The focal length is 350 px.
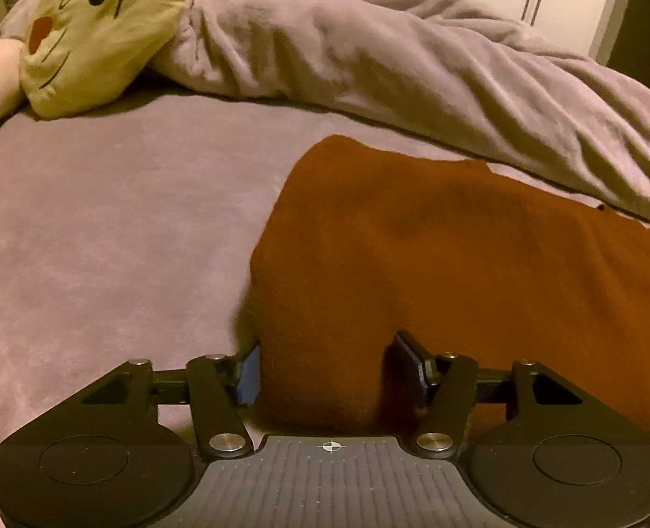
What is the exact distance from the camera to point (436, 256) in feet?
0.596

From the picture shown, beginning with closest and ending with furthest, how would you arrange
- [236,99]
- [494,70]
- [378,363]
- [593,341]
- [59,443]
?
[59,443] → [378,363] → [593,341] → [494,70] → [236,99]

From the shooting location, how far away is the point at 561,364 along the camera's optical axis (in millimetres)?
149

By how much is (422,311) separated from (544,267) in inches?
3.82

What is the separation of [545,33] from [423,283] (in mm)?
2187

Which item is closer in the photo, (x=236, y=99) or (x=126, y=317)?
(x=126, y=317)

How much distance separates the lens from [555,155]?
31.9 cm

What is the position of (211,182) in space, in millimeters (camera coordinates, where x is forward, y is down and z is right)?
(267, -65, -92)

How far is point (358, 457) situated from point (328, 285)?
0.100 metres

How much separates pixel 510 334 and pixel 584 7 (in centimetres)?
226.9

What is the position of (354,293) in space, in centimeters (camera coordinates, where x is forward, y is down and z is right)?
(15.4, 1.3, 1.3)

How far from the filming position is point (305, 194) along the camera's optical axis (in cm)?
19.0

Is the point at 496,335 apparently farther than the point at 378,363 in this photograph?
Yes

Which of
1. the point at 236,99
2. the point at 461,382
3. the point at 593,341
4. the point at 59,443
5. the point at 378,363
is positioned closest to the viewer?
the point at 59,443

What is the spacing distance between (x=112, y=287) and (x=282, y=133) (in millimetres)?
220

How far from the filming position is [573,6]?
1190mm

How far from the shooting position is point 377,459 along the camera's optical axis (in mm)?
56

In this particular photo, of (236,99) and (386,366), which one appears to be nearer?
(386,366)

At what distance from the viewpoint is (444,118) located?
33.7cm

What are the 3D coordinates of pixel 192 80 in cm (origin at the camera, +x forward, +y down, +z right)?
(35.4, -21.6, -15.9)

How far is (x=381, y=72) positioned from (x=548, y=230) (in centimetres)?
24.0

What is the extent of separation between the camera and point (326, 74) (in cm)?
34.5

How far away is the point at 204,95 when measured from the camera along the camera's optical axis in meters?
0.371
